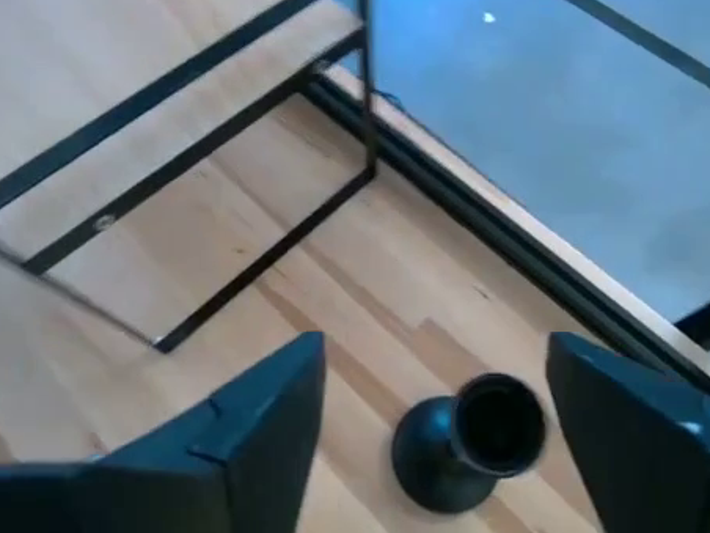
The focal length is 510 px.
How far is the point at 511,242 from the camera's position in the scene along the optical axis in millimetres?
357

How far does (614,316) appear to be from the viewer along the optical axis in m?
0.332

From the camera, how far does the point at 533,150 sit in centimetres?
142.1

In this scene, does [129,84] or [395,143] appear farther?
[395,143]

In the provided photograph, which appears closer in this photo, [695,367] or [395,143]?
[695,367]

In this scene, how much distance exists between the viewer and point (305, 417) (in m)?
0.090

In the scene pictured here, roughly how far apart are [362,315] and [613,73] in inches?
60.67

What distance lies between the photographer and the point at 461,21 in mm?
1631

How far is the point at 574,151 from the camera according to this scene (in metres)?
1.410

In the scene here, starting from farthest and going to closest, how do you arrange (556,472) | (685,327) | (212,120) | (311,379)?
(685,327) → (556,472) → (212,120) → (311,379)

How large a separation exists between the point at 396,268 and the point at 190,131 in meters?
0.177

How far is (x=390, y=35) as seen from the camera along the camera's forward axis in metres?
1.624

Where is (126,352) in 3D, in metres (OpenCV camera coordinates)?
(-0.155, 0.059, 0.360)

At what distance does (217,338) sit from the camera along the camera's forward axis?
35.9 centimetres

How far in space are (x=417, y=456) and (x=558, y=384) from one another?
226 mm

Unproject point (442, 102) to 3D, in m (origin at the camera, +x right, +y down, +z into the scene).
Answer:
(0.264, -0.491, 1.505)

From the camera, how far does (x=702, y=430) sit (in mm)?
60

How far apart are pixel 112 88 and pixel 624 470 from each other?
0.271m

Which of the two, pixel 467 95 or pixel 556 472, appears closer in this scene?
pixel 556 472

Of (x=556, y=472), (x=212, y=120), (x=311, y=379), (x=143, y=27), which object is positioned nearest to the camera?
(x=311, y=379)

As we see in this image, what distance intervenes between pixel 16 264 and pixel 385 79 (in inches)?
57.80

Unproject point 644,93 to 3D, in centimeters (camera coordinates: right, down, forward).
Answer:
(88.7, -53.0, 147.5)

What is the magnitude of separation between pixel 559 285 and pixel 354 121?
0.664ft
